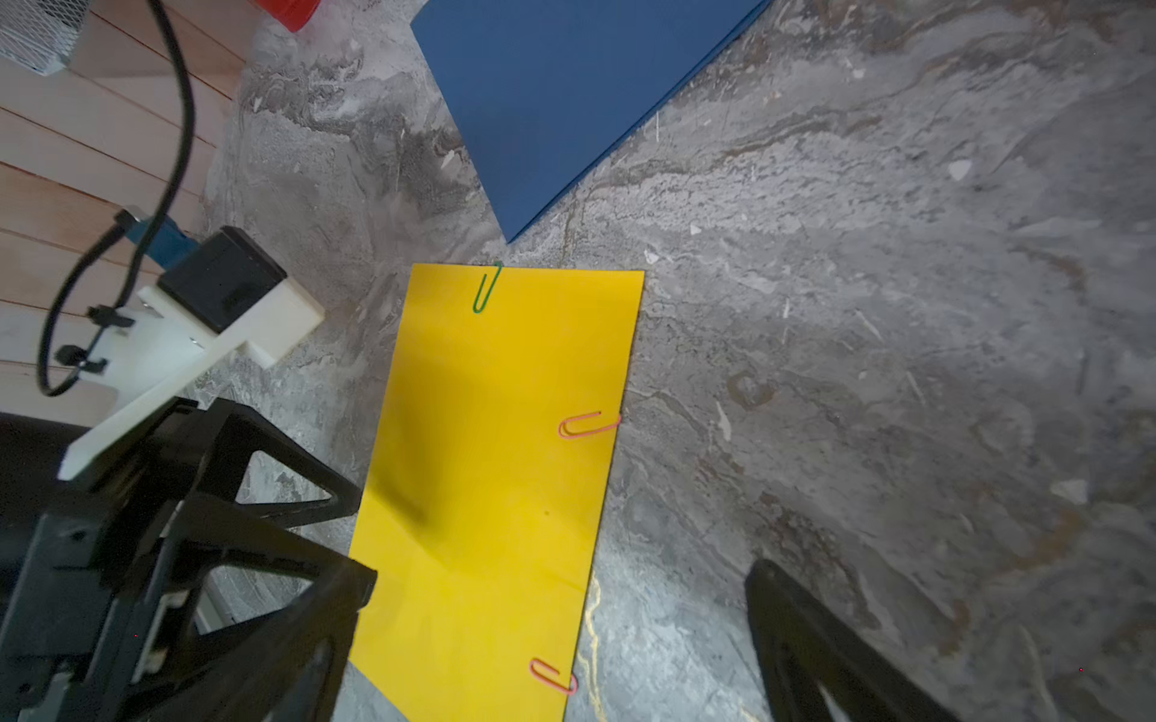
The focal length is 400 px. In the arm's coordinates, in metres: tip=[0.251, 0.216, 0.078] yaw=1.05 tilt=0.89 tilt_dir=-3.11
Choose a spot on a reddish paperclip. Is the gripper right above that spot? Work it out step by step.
Reddish paperclip: pixel (536, 660)
Going straight down, the gripper lands at: (656, 544)
Gap right in the picture ≈ -0.054 m
Gap up in the picture ≈ -0.047 m
Picture right, in the arm's axes = (cos(yaw), sin(yaw)) = (cos(1.05), sin(1.05)) = (0.498, 0.867)
Picture up, in the arm's axes = (-sin(yaw), cos(yaw)) = (-0.867, 0.498)
Move = gap right × picture right + gap up × picture up = -0.054 × (0.498, 0.867) + (-0.047) × (-0.867, 0.498) = (0.014, -0.070) m
Goal = tip + move = (0.251, 0.216) + (0.014, -0.070) = (0.265, 0.146) m
Distance to move = √(0.014² + (-0.070)²) = 0.071 m
Lined up (within 0.02 m)? 0.071 ≥ 0.02, so no
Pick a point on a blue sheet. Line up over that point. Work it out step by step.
Blue sheet: pixel (551, 73)
Going straight down, the gripper lands at: (656, 544)
Gap right in the picture ≈ -0.046 m
Gap up in the picture ≈ 0.226 m
Picture right, in the arm's axes = (cos(yaw), sin(yaw)) = (cos(1.05), sin(1.05)) = (0.498, 0.867)
Picture up, in the arm's axes = (-sin(yaw), cos(yaw)) = (-0.867, 0.498)
Move = gap right × picture right + gap up × picture up = -0.046 × (0.498, 0.867) + 0.226 × (-0.867, 0.498) = (-0.219, 0.073) m
Goal = tip + move = (0.251, 0.216) + (-0.219, 0.073) = (0.032, 0.289) m
Distance to move = √((-0.219)² + 0.073²) = 0.231 m
Already lined up (within 0.02 m)? 0.231 ≥ 0.02, so no
